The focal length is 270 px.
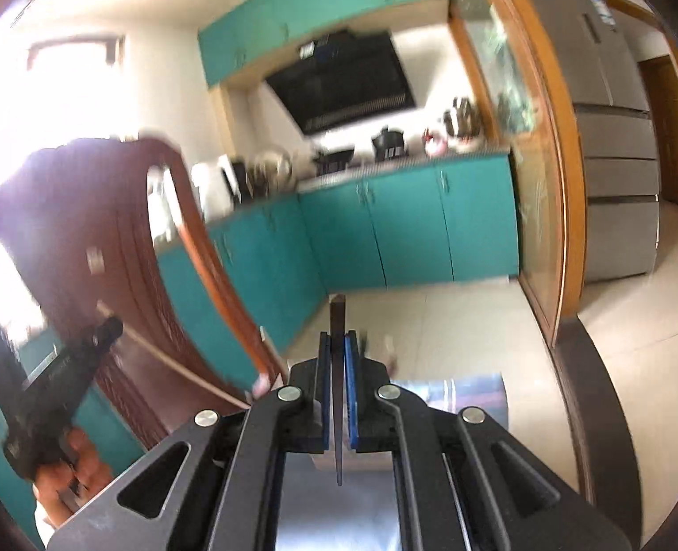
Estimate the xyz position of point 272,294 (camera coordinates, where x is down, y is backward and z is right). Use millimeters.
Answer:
(96, -1346, -333)

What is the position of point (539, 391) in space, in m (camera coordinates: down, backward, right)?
(0.423, -0.726, 0.725)

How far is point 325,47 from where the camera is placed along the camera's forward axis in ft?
4.32

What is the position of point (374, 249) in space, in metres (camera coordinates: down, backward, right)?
(-0.157, -1.630, 0.211)

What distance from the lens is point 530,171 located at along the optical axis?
37.16 inches

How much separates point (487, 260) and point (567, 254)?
28.35 inches

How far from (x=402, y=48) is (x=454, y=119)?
708 millimetres

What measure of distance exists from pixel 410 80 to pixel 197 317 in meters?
1.94

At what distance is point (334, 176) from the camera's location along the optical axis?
4.974ft

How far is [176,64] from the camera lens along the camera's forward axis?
122.6 cm

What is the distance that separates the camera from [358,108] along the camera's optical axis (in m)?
1.64

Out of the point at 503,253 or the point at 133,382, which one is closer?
the point at 133,382

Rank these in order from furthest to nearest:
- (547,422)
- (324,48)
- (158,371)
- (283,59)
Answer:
(283,59) > (324,48) > (547,422) > (158,371)

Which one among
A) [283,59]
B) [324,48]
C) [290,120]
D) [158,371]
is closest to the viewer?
[158,371]

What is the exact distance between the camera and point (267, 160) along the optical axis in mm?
1618

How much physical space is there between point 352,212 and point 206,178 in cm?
84.3

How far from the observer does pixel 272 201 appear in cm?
140.6

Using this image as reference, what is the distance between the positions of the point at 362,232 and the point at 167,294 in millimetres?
1360

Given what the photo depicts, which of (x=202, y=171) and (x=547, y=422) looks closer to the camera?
(x=547, y=422)

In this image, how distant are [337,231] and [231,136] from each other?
1.09 meters

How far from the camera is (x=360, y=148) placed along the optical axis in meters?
1.80

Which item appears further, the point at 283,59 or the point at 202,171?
the point at 283,59

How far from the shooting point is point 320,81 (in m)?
1.48
